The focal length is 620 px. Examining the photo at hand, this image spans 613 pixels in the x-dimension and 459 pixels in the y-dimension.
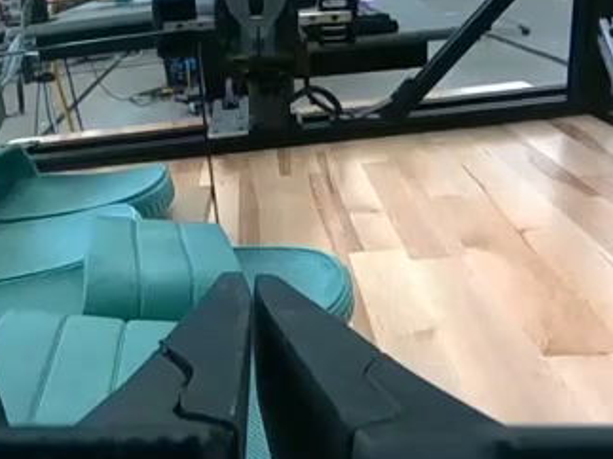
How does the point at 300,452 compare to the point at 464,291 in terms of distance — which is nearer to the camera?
the point at 300,452

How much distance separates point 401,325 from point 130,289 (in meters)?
0.220

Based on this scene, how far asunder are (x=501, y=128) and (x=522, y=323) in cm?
41.0

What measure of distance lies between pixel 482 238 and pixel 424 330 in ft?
0.472

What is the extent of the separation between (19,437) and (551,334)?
1.441 feet

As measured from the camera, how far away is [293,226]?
1.938 feet

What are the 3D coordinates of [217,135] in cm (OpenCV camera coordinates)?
(-12.3, -12.8, 82.2)

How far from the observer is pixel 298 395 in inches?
3.02

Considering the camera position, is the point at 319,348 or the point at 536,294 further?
the point at 536,294

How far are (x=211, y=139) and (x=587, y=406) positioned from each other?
1.873ft

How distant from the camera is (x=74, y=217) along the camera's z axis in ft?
1.481

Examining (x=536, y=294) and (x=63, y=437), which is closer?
(x=63, y=437)

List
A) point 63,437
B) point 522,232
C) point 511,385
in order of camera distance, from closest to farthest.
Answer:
1. point 63,437
2. point 511,385
3. point 522,232

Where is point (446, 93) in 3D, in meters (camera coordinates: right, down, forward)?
(0.184, -0.185, 0.867)

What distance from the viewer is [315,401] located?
7.0 centimetres

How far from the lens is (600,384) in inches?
15.46

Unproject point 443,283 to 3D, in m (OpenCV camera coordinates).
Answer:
(0.099, 0.040, 0.493)

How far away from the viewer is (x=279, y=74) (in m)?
0.707

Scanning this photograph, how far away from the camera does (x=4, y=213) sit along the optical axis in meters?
0.479

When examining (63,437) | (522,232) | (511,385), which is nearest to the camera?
(63,437)

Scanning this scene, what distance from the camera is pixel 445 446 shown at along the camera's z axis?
45mm

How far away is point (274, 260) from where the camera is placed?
0.340 meters

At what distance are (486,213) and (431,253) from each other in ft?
0.291
